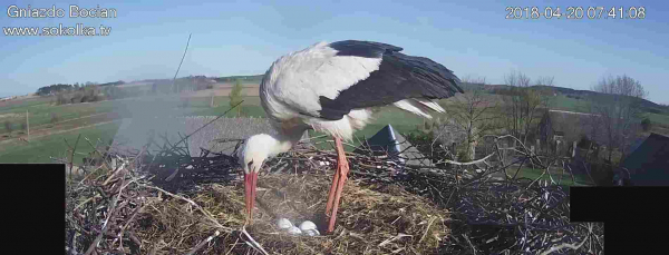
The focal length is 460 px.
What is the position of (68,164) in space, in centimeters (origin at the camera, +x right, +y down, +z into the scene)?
(-80, 11, 140)

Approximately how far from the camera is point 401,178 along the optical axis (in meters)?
1.79

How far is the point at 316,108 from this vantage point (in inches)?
54.1

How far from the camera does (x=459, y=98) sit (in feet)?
6.13

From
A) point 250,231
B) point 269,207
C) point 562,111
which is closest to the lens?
point 250,231

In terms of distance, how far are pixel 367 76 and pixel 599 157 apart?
3.41 feet

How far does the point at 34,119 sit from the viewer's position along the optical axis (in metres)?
1.73

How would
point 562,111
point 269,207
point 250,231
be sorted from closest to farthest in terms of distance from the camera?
point 250,231
point 269,207
point 562,111

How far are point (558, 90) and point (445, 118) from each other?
18.2 inches

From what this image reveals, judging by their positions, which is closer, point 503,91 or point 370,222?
point 370,222

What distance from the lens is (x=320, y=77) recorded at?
52.8 inches

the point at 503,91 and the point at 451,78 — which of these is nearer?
the point at 451,78

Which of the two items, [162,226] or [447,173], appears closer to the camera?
[162,226]

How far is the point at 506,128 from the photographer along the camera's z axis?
6.59 ft

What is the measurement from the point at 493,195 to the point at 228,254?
854mm

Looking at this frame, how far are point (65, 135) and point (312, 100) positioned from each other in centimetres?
100

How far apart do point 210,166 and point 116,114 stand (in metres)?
0.40

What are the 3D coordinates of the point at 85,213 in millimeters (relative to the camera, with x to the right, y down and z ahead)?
(-668, 230, 1247)

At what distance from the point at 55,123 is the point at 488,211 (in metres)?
1.57

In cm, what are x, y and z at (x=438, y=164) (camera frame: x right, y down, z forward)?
(40, 14, 178)

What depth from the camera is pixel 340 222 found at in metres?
1.48

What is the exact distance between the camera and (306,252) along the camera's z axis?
117cm

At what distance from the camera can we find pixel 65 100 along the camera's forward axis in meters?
1.79
